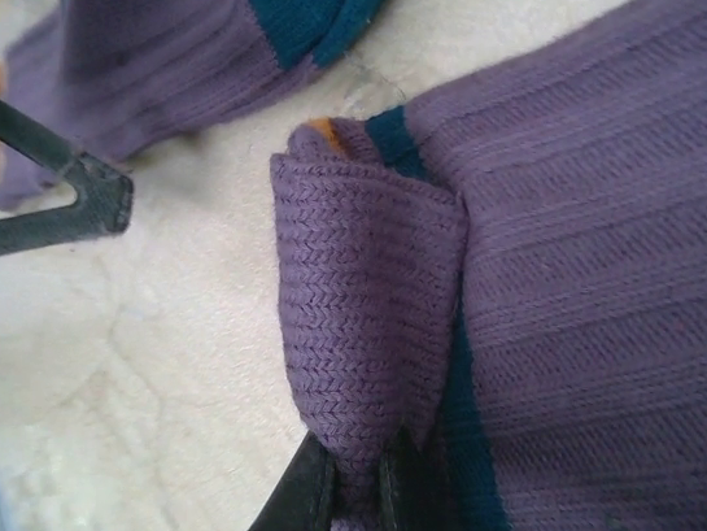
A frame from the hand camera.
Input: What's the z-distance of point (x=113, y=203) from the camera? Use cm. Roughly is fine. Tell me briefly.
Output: Point (x=113, y=203) sits 14cm from the camera.
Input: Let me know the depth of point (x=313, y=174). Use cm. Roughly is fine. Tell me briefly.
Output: Seen from the camera, point (x=313, y=174) lies at a depth of 8cm.
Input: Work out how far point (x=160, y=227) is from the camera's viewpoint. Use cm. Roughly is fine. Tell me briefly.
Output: From the viewpoint of this photo, point (x=160, y=227) is 18cm away.
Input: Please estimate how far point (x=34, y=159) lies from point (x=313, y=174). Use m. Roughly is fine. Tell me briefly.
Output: Point (x=34, y=159) and point (x=313, y=174) sit about 0.10m from each other.
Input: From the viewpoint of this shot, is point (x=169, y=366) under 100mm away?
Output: no
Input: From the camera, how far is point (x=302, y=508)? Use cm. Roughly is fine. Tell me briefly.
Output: The distance from the camera to point (x=302, y=508) is 6cm.
